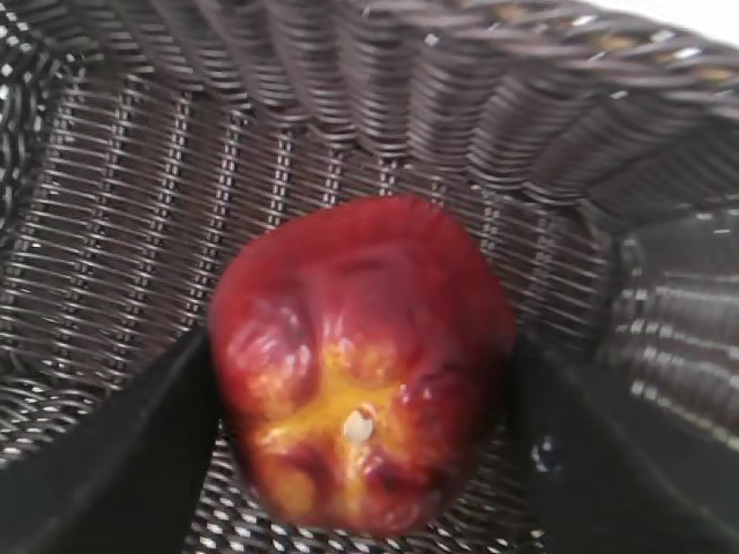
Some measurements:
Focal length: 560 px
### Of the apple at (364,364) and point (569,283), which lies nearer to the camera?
The apple at (364,364).

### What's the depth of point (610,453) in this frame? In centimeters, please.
Around 8.2 centimeters.

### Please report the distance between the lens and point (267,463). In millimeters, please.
Around 97 millimeters.

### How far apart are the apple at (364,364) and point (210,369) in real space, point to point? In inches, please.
Around 1.4 inches.

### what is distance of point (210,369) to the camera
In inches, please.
Around 4.3 inches.

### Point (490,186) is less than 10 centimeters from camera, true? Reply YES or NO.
NO.

